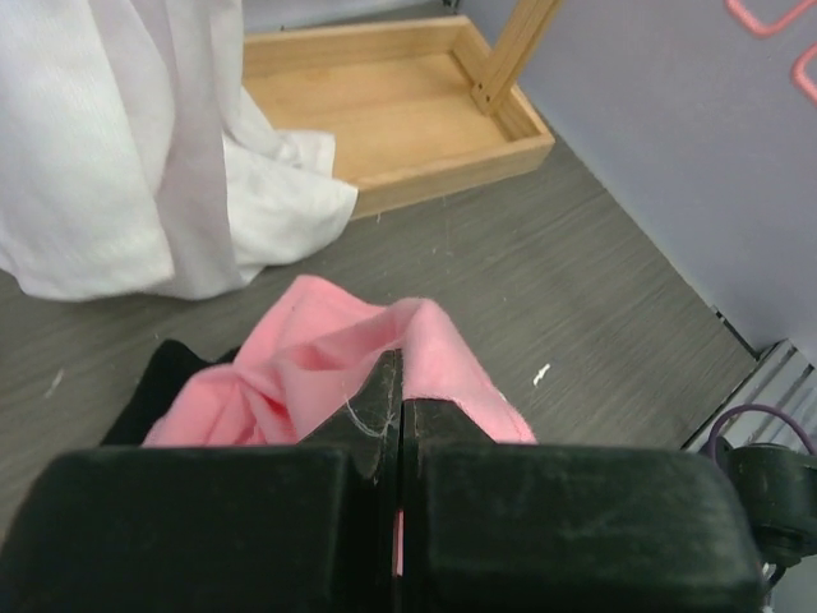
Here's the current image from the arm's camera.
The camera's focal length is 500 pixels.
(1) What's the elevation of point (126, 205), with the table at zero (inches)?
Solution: 12.7 inches.
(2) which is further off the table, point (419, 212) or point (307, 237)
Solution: Point (307, 237).
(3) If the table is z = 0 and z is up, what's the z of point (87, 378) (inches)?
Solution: 0.0 inches.
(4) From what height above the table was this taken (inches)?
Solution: 17.7 inches.
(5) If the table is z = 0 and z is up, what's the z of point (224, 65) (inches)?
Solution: 4.8 inches.
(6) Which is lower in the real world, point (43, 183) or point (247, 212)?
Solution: Point (247, 212).
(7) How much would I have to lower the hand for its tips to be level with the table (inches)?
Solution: 12.3 inches.
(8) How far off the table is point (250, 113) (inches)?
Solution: 1.8 inches.
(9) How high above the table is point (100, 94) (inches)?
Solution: 13.7 inches.
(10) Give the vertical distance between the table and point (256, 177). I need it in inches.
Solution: 2.4 inches.
